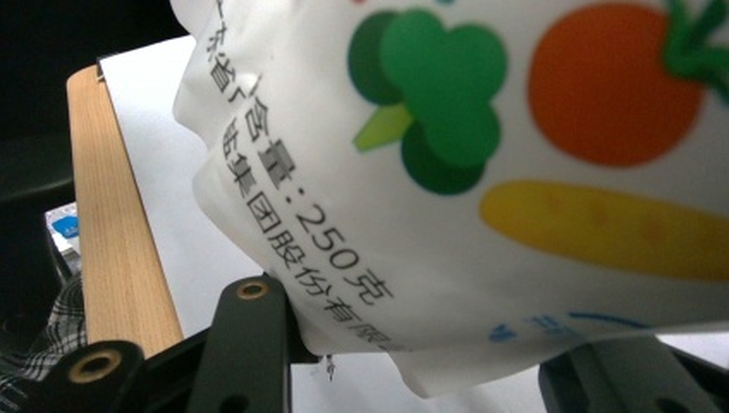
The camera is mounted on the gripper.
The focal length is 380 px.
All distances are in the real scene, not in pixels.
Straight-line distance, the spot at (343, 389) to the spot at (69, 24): 105.2cm.
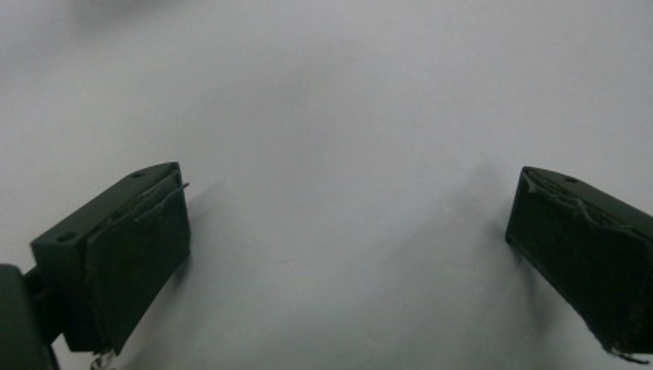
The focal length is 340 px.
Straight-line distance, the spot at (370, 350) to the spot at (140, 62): 12.2cm.
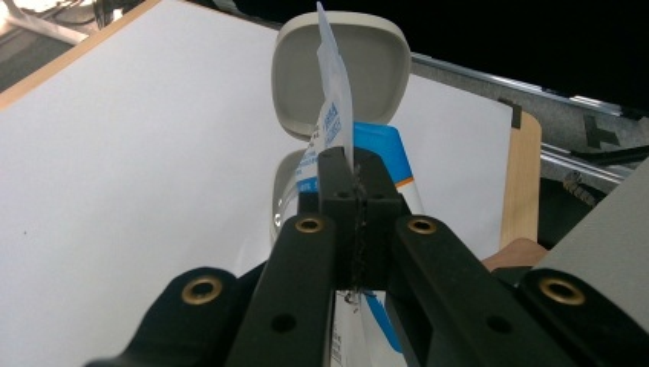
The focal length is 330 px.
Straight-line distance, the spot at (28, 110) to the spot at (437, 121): 44.0cm.
